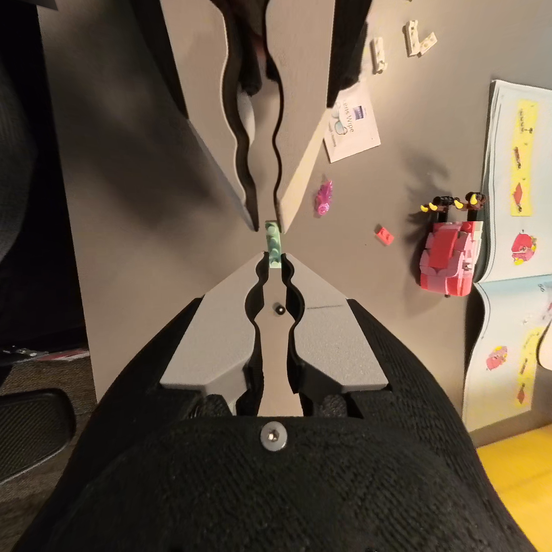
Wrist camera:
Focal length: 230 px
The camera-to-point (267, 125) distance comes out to 17.4 centimeters.
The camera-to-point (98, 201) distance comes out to 15.4 centimeters.
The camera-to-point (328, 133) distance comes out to 18.6 centimeters.
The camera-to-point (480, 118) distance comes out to 22.3 centimeters.
